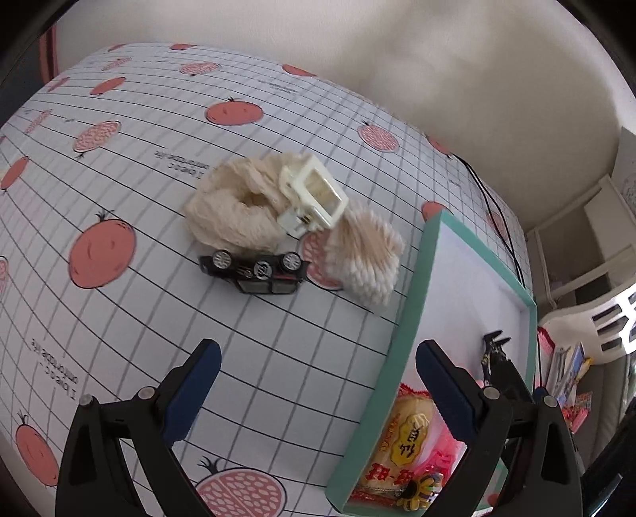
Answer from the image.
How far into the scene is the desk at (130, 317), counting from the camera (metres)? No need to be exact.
I'd say 0.13 m.

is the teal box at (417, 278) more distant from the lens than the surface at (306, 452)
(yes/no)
Yes

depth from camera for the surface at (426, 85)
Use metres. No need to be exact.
I'd estimate 0.33 m.

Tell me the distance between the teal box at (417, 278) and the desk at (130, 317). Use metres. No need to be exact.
Estimated: 0.24 m.

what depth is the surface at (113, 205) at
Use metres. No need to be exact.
It's about 0.15 m away.

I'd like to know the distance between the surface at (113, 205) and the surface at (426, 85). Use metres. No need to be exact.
It comes to 0.53 m.

